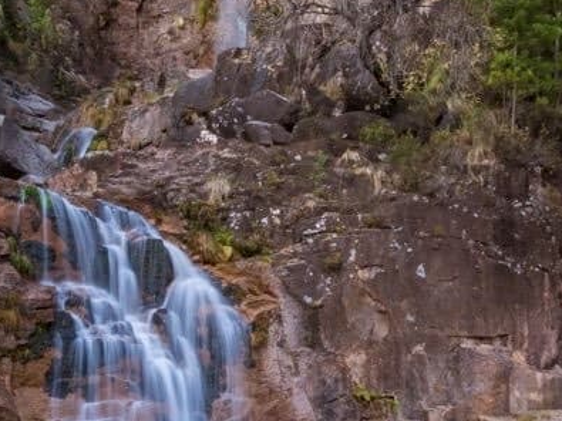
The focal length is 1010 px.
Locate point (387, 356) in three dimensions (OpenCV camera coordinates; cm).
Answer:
(186, 255, 1792)

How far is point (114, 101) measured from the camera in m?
24.8

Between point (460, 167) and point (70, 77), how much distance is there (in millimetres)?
13344

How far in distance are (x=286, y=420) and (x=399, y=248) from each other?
429 centimetres

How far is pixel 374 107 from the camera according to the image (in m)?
22.6

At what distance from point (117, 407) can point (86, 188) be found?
20.8 feet

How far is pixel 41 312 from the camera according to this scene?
51.1 ft

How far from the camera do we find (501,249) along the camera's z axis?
776 inches

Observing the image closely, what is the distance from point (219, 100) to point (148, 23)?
10349mm

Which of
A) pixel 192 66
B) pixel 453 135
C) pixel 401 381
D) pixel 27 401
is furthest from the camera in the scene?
pixel 192 66

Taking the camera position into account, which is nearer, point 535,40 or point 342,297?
point 342,297

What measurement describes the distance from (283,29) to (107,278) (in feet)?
29.1

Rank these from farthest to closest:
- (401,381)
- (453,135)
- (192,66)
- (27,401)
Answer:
(192,66)
(453,135)
(401,381)
(27,401)

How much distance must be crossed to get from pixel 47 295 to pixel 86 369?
1329 millimetres

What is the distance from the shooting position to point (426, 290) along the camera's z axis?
18.6 m

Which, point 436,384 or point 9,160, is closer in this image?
point 436,384

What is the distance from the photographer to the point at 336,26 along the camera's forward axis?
23.5 m

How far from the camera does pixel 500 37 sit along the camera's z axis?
21.8 metres

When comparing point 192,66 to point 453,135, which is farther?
point 192,66

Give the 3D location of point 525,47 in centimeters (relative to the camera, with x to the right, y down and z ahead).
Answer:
(526, -352, 2210)

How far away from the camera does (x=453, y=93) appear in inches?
869

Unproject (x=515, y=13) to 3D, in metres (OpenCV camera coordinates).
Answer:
(5.00, -4.21, 21.86)

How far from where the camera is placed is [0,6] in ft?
77.1
